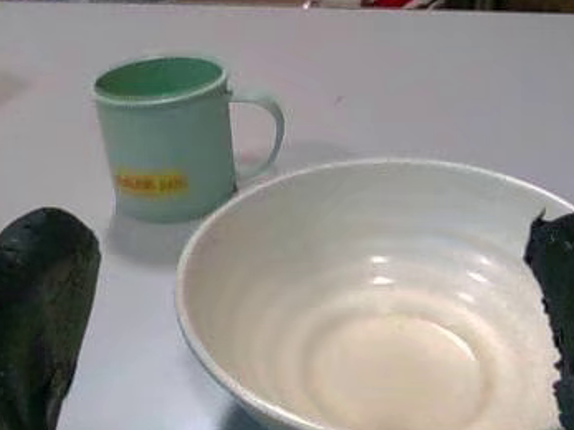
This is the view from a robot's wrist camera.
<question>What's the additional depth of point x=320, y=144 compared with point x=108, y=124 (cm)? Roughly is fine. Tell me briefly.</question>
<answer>9cm farther.</answer>
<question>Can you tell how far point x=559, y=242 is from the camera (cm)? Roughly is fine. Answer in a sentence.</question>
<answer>I'd say 9cm.</answer>
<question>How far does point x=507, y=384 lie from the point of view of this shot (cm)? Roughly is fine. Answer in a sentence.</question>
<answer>That's 25cm.</answer>
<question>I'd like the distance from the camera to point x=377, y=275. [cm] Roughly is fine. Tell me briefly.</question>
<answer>Somewhere near 30cm.</answer>
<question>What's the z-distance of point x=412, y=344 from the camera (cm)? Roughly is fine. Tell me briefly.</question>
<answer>Close to 27cm.</answer>
